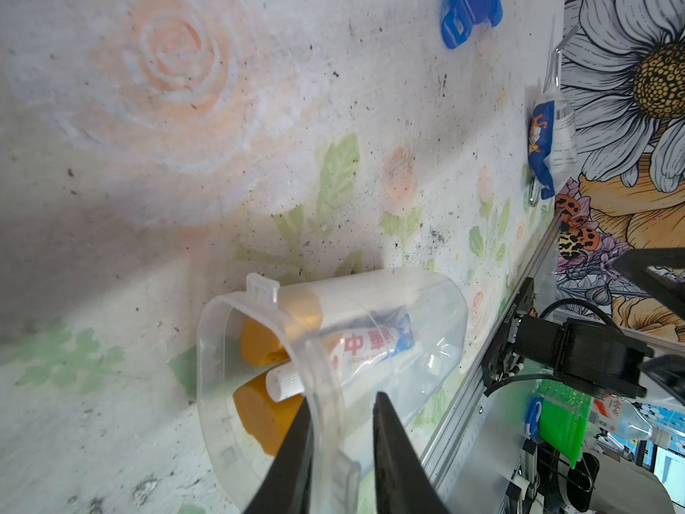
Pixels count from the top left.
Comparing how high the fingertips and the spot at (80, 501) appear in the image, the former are higher.
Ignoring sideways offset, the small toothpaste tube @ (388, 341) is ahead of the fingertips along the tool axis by 3.8 centimeters.
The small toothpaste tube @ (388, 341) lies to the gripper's right.
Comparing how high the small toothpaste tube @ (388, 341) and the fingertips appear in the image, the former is higher.
